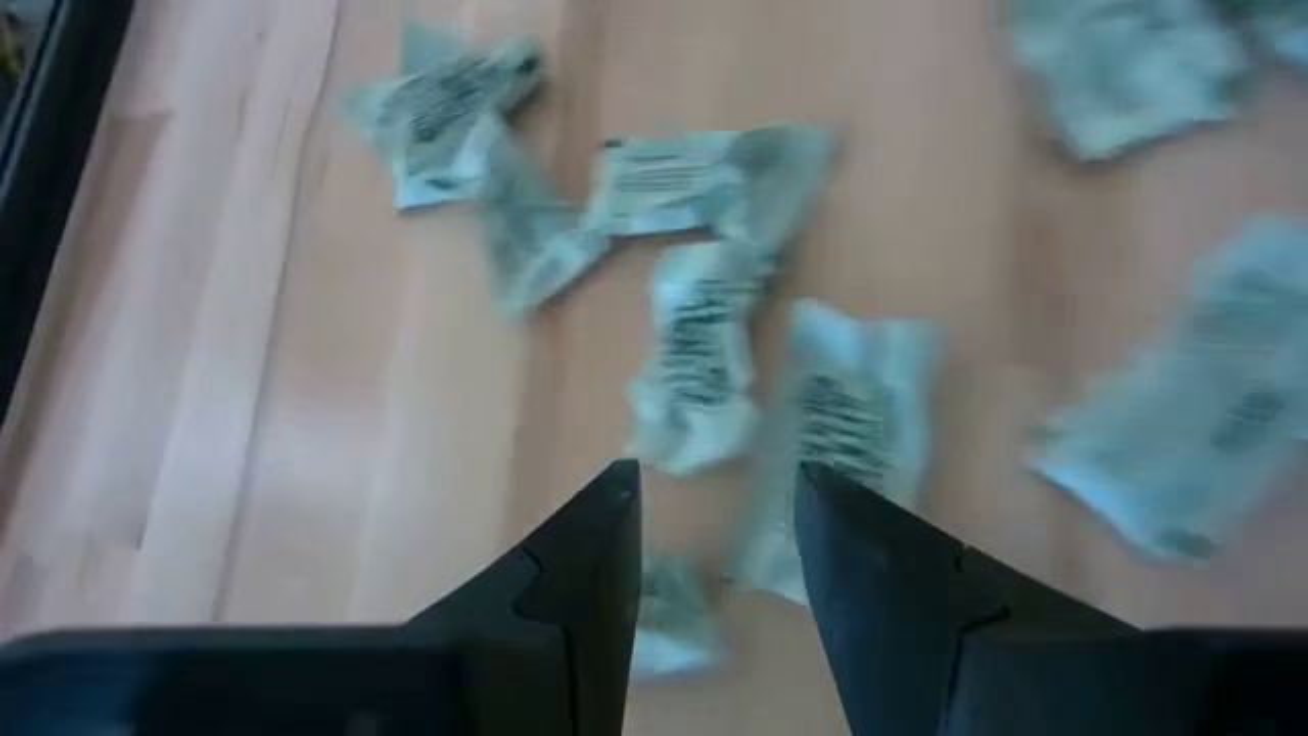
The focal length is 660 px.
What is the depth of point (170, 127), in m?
0.252
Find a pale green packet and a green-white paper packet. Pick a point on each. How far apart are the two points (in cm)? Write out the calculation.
Pale green packet: at (679, 626), depth ≈ 13.5 cm
Green-white paper packet: at (847, 422), depth ≈ 12.8 cm
Difference in the image plane ≈ 5.3 cm
Depth difference = 13.5 − 12.8 = 0.7 cm
Straight-line distance = √(difference in the image plane² + depth difference²) = √(5.3² + 0.7²) = 5.3 cm
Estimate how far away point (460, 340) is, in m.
0.174
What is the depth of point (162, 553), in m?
0.198
